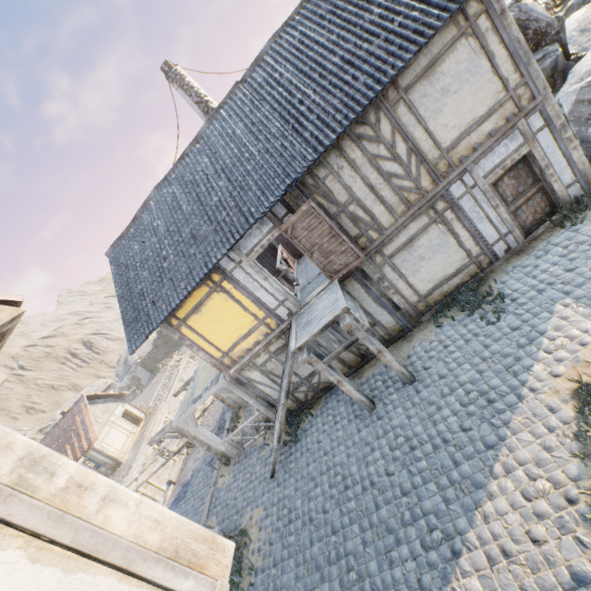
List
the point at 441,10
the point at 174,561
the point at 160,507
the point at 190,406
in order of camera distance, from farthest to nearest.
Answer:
the point at 190,406, the point at 441,10, the point at 160,507, the point at 174,561

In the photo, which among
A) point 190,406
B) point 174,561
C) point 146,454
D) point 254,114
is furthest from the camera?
point 146,454

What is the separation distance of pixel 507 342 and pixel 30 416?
79.2 metres

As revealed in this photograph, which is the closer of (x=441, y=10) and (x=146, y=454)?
(x=441, y=10)

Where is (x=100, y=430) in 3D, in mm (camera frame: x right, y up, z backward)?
(-16544, -11460, -25031)

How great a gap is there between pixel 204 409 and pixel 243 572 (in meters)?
11.1

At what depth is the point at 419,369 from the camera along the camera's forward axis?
8172 millimetres

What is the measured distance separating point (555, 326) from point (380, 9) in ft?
26.6

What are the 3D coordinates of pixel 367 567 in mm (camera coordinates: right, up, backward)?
(1430, -5364, -5828)

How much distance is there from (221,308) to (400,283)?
18.1ft

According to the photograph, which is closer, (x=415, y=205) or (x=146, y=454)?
(x=415, y=205)

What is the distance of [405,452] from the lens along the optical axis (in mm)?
6844

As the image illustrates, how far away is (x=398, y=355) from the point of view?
9172 millimetres

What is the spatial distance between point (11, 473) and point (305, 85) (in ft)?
29.4

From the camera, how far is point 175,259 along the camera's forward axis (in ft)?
29.3

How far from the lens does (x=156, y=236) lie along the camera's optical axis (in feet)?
32.3

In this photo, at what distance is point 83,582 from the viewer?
7.22 feet

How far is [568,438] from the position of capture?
491cm

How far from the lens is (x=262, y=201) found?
7.39 m

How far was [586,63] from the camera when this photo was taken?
8.04m

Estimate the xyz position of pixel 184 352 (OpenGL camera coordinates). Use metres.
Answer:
(-14.07, -7.18, -37.38)

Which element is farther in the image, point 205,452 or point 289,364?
point 205,452

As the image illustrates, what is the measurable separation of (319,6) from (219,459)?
16088 millimetres
